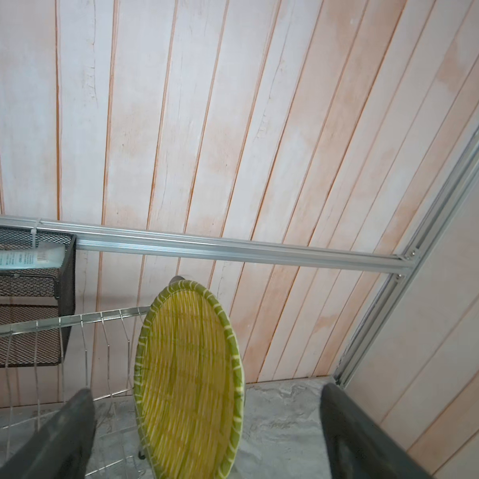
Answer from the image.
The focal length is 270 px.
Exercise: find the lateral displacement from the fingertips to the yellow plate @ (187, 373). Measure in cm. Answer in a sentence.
To line the gripper up with the yellow plate @ (187, 373), it needs to move 2.1 cm to the left.
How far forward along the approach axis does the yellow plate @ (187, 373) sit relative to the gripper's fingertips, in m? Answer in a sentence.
Depth-wise, along the approach, the yellow plate @ (187, 373) lies in front of the fingers by 0.127 m.
